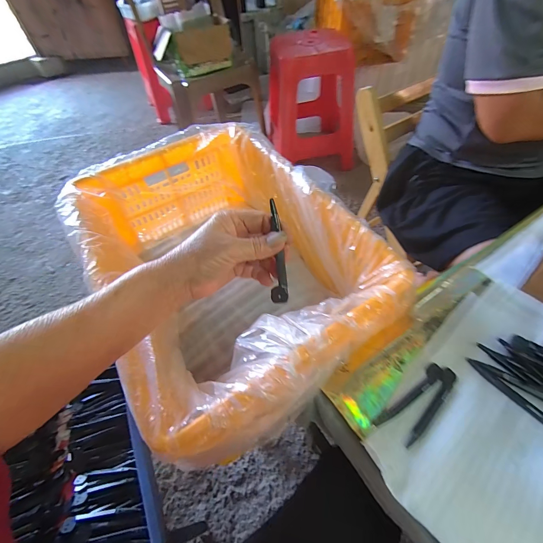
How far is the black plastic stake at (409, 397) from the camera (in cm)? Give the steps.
Edge pixels: (376, 426), (438, 365)
True size ≈ 9.0 cm
Size in the image = √((438 − 376)² + (426 − 365)²) = 87 px
Focal length ≈ 300 px
Distance = focal length × true size ÷ size in the image = 300 × 9.0 ÷ 87 = 31.0 cm
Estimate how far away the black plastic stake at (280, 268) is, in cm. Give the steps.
Edge pixels: (273, 199), (275, 303)
True size ≈ 9.8 cm
Size in the image = √((275 − 273)² + (303 − 199)²) = 104 px
Distance = focal length × true size ÷ size in the image = 300 × 9.8 ÷ 104 = 28.3 cm
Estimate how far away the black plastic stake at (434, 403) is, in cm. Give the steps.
Edge pixels: (448, 367), (408, 448)
True size ≈ 9.0 cm
Size in the image = √((448 − 408)² + (448 − 367)²) = 90 px
Distance = focal length × true size ÷ size in the image = 300 × 9.0 ÷ 90 = 30.0 cm
